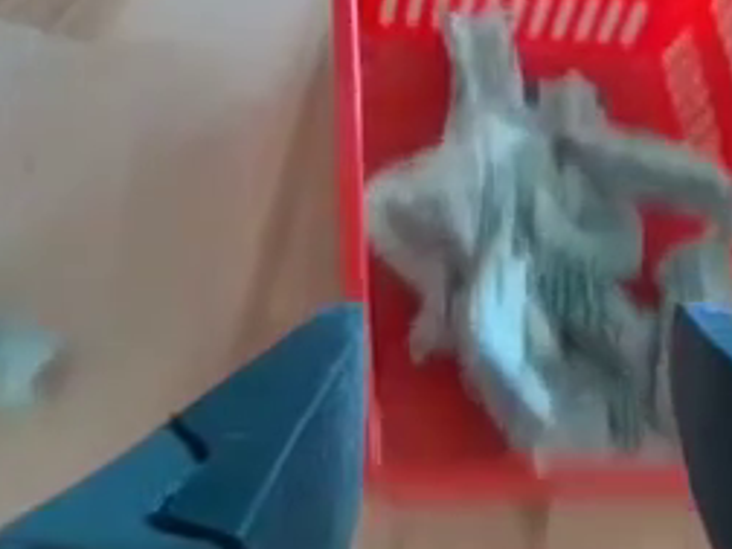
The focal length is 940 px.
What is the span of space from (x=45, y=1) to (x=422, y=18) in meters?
0.098

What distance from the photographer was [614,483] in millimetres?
159

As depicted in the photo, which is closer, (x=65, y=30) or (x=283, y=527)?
(x=283, y=527)

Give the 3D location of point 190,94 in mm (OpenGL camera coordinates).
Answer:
(-44, 46, -242)

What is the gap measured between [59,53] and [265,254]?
0.075 metres

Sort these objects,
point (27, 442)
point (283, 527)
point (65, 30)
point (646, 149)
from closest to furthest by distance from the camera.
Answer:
1. point (283, 527)
2. point (27, 442)
3. point (646, 149)
4. point (65, 30)

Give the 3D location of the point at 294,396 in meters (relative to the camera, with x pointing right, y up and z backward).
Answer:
(-0.006, -0.010, -0.080)

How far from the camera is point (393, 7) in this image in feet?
0.811

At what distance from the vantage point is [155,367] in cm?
21.0

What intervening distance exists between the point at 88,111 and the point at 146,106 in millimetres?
14

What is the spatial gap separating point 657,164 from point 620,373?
0.050 metres

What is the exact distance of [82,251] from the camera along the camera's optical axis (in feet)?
0.717

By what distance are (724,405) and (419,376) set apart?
12.5cm

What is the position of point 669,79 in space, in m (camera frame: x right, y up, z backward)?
(0.085, 0.055, -0.256)

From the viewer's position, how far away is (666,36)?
0.837 ft

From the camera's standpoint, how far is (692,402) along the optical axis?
0.319 feet

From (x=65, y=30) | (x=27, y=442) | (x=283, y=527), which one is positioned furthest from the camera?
(x=65, y=30)

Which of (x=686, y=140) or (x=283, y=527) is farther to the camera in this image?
(x=686, y=140)

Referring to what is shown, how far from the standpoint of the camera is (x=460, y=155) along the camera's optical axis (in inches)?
7.85

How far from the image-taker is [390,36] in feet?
0.833

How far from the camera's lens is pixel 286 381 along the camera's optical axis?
84mm
